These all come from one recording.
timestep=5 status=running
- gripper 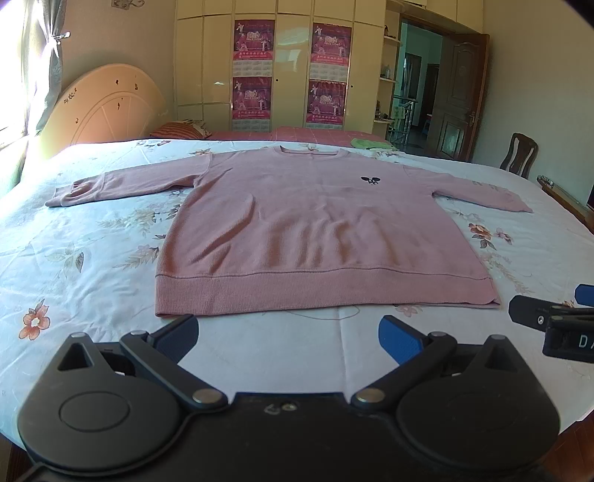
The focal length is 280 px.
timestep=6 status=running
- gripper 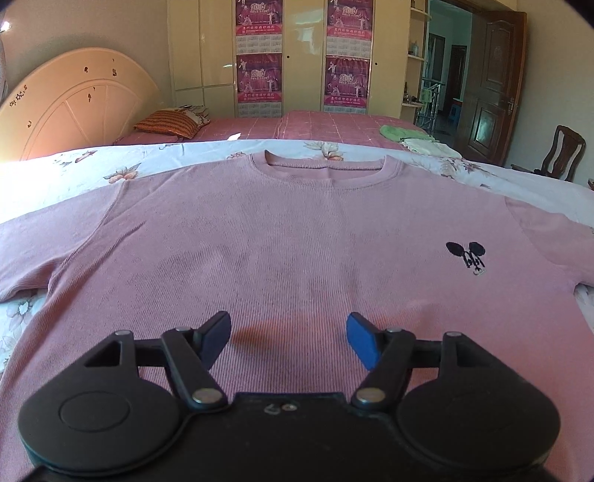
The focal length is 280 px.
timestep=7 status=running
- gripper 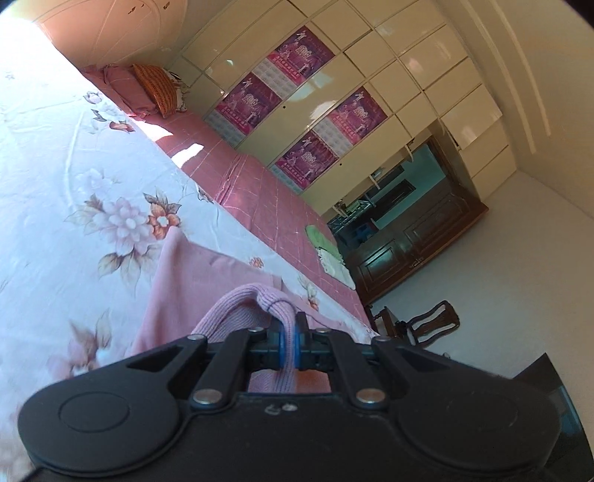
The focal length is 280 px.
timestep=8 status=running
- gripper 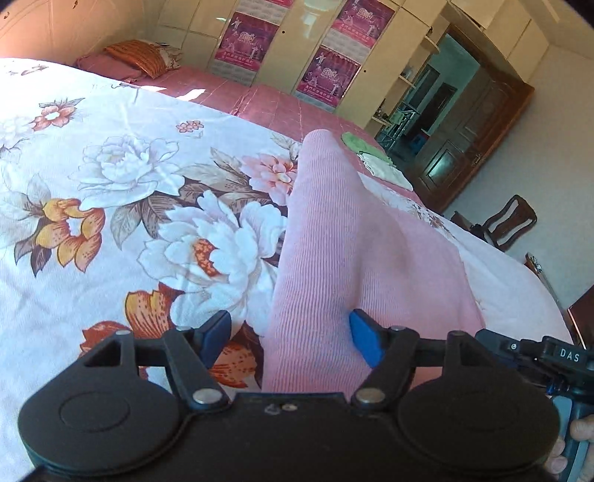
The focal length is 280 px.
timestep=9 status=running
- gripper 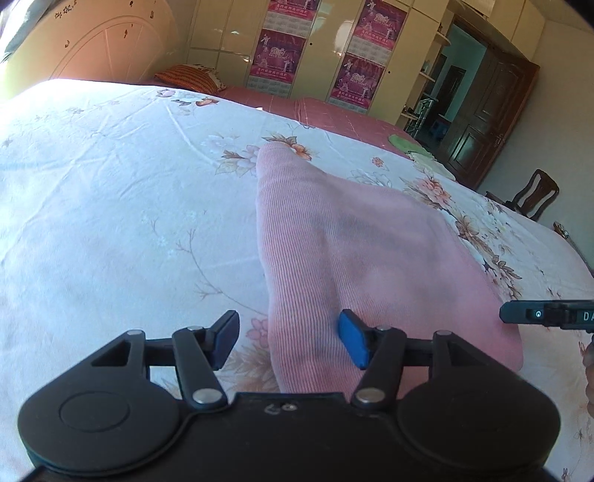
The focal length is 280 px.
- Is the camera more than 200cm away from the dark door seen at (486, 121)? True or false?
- True.
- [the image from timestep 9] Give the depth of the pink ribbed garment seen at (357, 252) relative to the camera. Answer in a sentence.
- It's about 20.6cm away.
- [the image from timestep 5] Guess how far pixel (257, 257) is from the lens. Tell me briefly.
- Estimated at 34.6cm.
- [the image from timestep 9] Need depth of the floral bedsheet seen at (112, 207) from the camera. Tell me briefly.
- 21.0cm from the camera.
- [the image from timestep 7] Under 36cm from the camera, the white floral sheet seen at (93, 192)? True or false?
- True.
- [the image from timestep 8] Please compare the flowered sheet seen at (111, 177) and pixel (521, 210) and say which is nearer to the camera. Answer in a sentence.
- The flowered sheet seen at (111, 177) is nearer.
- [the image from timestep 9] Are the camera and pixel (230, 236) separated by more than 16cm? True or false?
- True.
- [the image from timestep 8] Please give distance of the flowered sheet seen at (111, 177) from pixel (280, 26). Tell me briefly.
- Just about 226.0cm.
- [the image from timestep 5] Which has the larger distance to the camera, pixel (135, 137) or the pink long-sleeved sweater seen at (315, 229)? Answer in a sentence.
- Pixel (135, 137) is the farther one.
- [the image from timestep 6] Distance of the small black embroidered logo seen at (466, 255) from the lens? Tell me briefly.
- 21.8cm, roughly.
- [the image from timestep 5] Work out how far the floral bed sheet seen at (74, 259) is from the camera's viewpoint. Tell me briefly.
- Somewhere near 31.5cm.
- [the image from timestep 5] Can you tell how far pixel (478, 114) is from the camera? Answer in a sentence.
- The camera is 230.9cm from pixel (478, 114).
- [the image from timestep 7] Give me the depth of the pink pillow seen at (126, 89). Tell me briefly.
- Depth: 100.8cm.
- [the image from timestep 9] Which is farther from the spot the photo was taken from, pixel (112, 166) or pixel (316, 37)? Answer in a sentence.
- It's pixel (316, 37).
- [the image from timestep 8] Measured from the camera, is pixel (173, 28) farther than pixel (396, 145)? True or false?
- False.
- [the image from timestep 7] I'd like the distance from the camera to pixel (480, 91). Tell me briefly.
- 201.6cm.
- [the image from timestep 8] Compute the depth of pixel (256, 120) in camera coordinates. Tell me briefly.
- Looks like 104.3cm.
